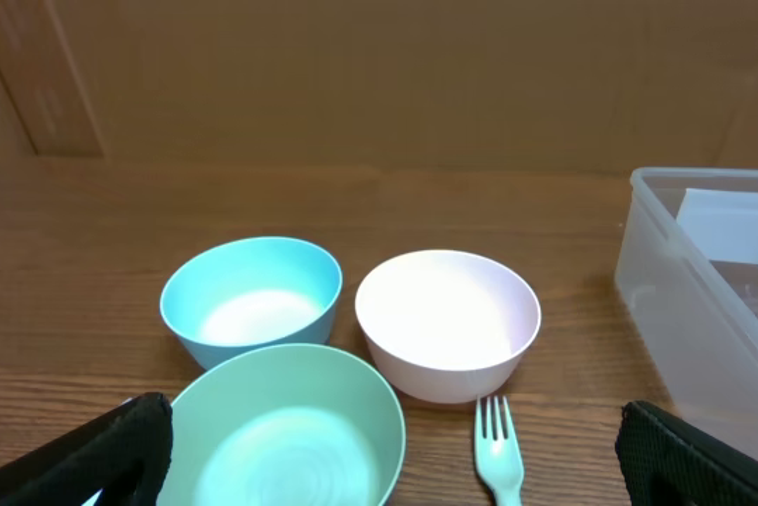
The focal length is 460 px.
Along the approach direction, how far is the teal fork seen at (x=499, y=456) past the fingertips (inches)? 4.0 inches forward.
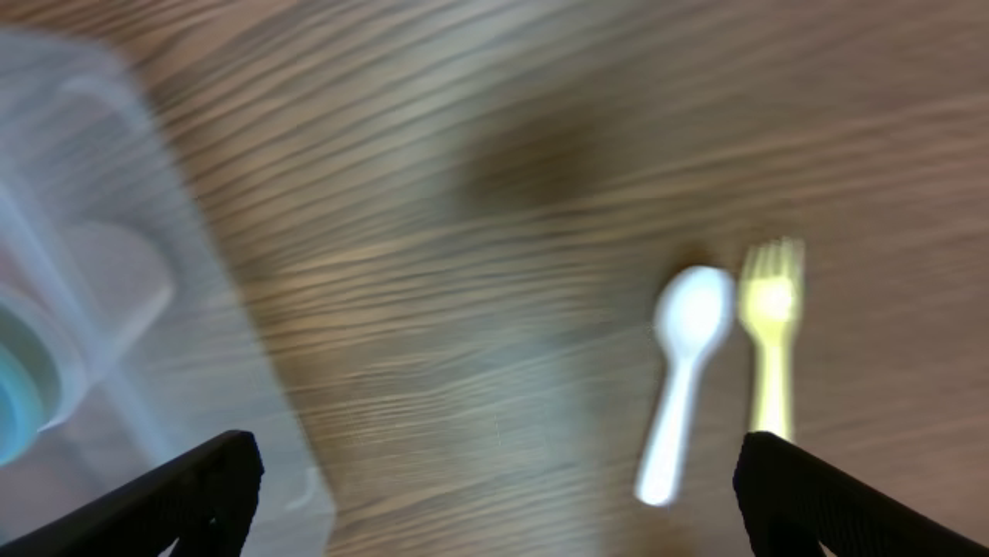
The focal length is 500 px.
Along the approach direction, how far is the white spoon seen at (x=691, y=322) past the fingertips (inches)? 5.9 inches forward.
